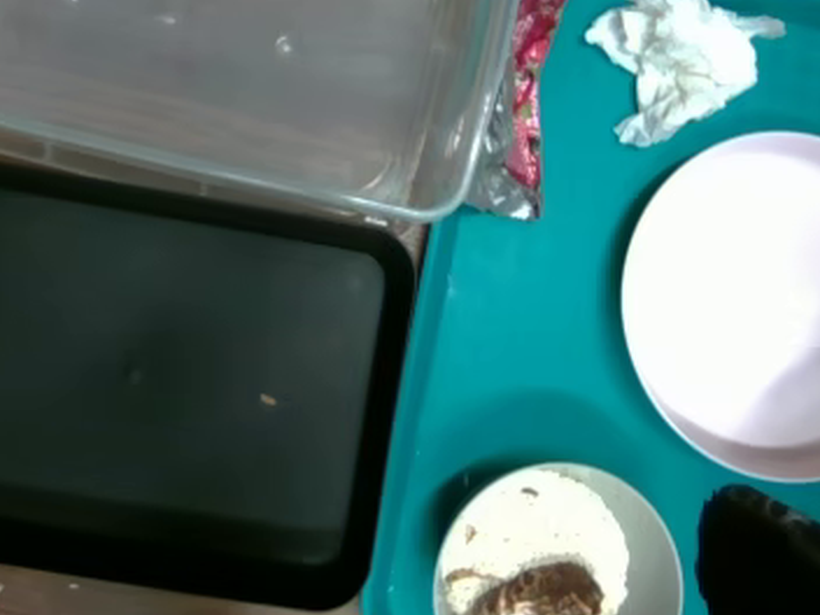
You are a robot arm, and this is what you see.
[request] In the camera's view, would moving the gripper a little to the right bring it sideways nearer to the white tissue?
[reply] yes
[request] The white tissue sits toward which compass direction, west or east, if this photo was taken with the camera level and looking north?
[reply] east
